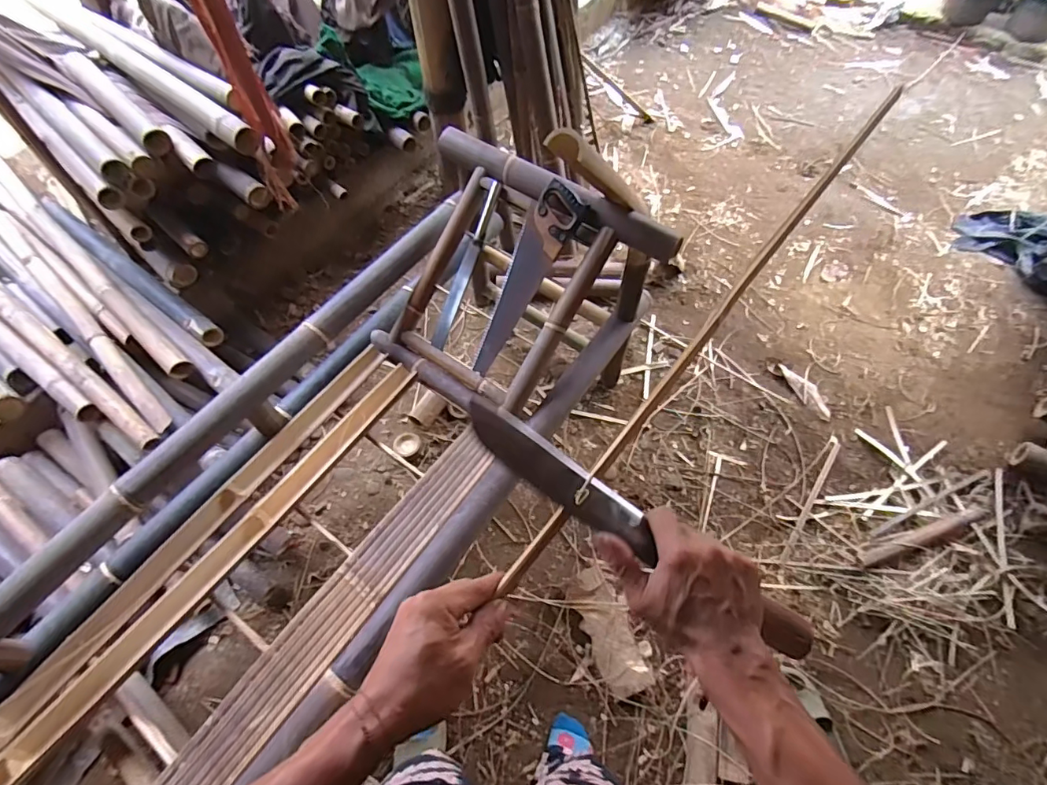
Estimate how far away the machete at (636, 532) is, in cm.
41.7
